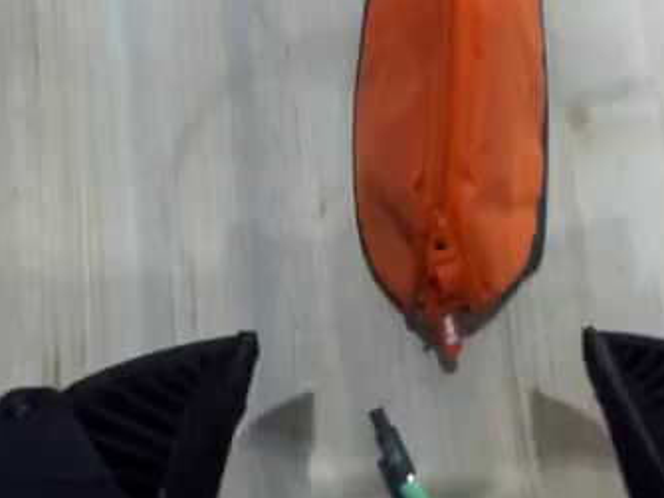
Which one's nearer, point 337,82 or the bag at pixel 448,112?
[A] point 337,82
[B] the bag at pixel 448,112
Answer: [B]
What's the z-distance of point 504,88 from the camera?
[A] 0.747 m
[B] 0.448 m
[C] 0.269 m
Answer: [C]
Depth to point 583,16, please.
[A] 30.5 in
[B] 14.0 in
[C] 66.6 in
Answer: [B]
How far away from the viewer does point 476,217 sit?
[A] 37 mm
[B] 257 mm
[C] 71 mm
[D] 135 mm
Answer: [B]
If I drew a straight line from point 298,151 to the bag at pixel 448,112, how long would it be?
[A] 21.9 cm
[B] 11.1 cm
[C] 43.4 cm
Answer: [B]
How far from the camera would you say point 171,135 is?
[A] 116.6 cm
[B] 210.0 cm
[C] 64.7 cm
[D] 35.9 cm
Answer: [D]
